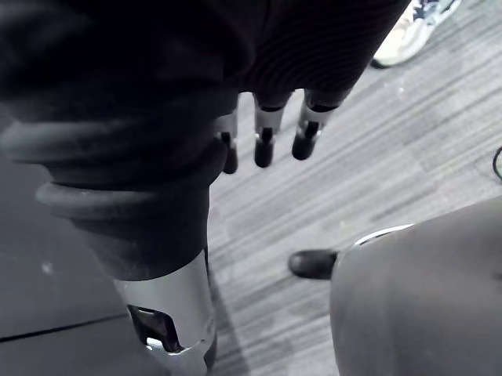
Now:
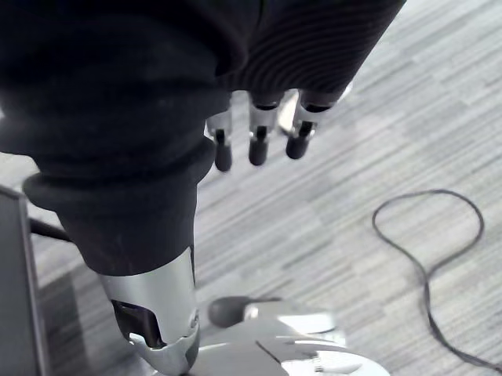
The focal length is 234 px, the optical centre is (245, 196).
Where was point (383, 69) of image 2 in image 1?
out of view
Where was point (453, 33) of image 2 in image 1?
out of view
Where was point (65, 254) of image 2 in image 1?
hidden
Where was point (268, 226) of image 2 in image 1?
[353, 175]
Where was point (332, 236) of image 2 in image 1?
[436, 184]
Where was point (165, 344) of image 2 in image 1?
on the gripper
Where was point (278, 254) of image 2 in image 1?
[365, 205]
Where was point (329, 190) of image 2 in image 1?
[432, 130]
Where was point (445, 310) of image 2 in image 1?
out of view
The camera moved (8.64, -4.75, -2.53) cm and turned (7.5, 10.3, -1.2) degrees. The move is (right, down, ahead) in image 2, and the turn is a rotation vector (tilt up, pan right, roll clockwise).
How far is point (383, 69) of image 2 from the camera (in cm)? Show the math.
Same point in image 1: out of view, so can't triangulate
Depth by eye ≈ 64.2 cm
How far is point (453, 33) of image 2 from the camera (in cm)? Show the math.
Same point in image 1: out of view, so can't triangulate
Depth by eye ≈ 61.9 cm
